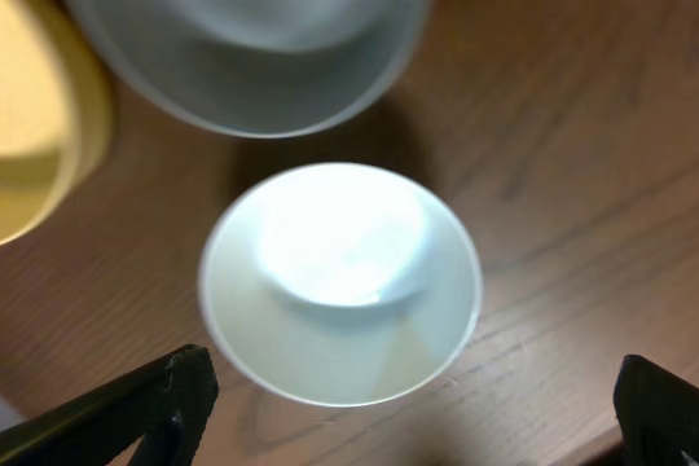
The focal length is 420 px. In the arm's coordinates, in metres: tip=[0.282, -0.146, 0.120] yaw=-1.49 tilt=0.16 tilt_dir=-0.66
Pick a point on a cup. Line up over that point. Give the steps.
Cup: at (339, 285)
Spot straight below the gripper: (384, 222)
Error right in the picture: about -0.025 m
Error up in the picture: about -0.036 m
Picture right, in the arm's axes = (cos(yaw), sin(yaw)) = (cos(-1.49), sin(-1.49)) = (0.081, -0.997)
Picture up, in the arm's axes = (-sin(yaw), cos(yaw)) = (0.997, 0.081)
Move = error right * picture right + error up * picture up = -0.025 * (0.081, -0.997) + (-0.036) * (0.997, 0.081) = (-0.038, 0.022) m
Goal = tip + move = (0.282, -0.146) + (-0.038, 0.022) = (0.244, -0.124) m
Distance to move = sqrt((-0.038)^2 + 0.022^2) = 0.044 m
Lined up already (within 0.02 m)? 0.044 >= 0.02, so no
